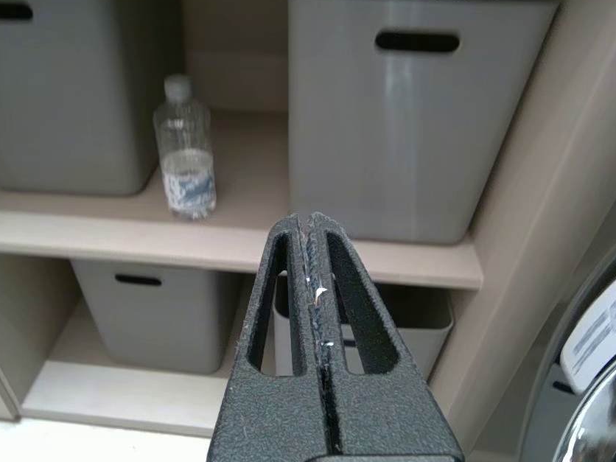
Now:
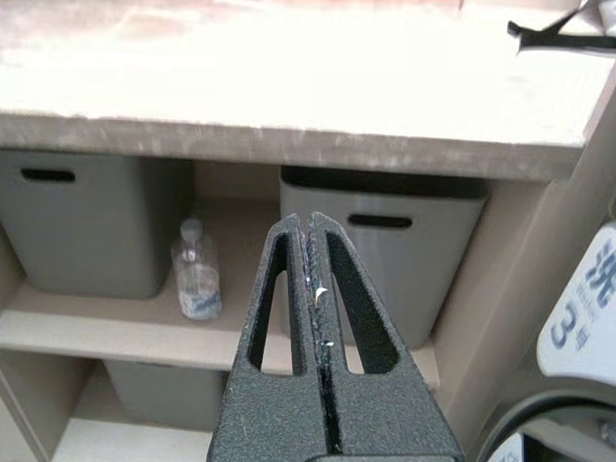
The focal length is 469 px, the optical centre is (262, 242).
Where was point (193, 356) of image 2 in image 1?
[182, 252]
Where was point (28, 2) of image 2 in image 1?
out of view
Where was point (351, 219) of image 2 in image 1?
[379, 42]
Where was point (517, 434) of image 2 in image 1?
out of view
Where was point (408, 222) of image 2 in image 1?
[454, 42]
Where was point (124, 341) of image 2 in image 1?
[98, 238]
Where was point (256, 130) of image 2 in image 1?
out of view
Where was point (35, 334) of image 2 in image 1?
out of view
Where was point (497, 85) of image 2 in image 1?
out of view
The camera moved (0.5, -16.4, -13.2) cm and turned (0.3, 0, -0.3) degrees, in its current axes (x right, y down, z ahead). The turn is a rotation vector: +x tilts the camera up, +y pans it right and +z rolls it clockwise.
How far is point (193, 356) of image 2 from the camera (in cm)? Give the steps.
In image 1: (182, 252)
Lens distortion: small
With the camera's turn undone = (182, 252) rotated by (-0.3, 0, 0.3) degrees = (182, 254)
Parallax in y = 254 - 356 = -102 px
Pixels from centre = 254 - 242 = 12 px
Depth = (focal length · move down - pixels from centre · move ahead) / parallax = (469 · (-16.4) - 12 · (-13.2)) / (-102) = (-7691.6 - (-158.4)) / (-102) = -7533.2 / (-102) = 73.9 cm
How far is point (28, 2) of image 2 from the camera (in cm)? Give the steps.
In image 1: out of view, so can't triangulate
Estimated depth ≈ 76.9 cm
